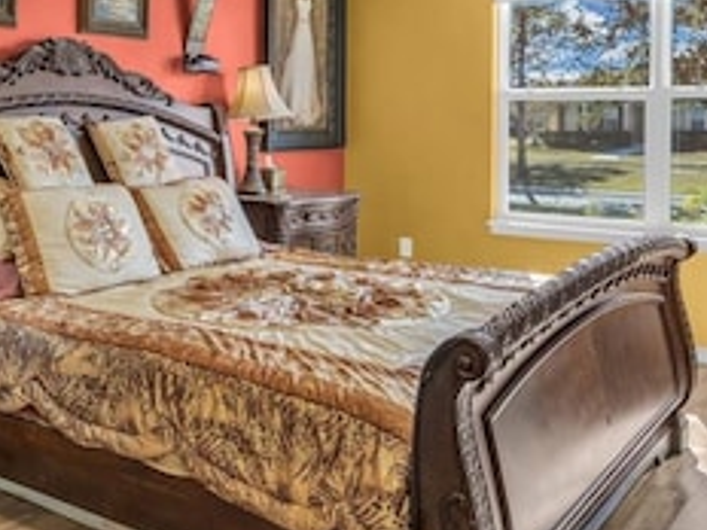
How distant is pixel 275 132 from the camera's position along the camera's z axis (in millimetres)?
5489

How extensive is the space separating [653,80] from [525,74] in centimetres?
75

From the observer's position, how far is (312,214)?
4798mm

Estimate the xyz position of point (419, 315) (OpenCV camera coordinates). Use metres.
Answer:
(0.20, 0.15, 2.97)

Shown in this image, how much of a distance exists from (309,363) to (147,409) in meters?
0.50

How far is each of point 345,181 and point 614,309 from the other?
3.35 meters

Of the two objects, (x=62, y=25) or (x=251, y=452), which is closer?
(x=251, y=452)

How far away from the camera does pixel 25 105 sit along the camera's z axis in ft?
12.2

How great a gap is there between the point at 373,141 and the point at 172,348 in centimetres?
375

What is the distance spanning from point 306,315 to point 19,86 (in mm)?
1807

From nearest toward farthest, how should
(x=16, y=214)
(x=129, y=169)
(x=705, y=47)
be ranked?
(x=16, y=214) → (x=129, y=169) → (x=705, y=47)

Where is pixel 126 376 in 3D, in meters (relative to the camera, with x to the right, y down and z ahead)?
(-0.66, 0.31, 2.55)

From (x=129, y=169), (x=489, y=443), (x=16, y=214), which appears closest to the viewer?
(x=489, y=443)

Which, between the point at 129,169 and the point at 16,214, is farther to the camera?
the point at 129,169

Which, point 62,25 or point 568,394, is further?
point 62,25

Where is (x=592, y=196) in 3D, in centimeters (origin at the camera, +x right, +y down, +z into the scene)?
(139, -44, 551)

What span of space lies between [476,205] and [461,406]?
3.82m

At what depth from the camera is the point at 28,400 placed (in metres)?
2.76

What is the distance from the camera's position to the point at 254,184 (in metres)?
4.85

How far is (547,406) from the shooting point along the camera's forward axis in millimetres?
2456

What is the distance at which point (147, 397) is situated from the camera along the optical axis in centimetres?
250

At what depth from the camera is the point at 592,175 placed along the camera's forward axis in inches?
216

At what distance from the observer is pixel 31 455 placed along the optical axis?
282 centimetres
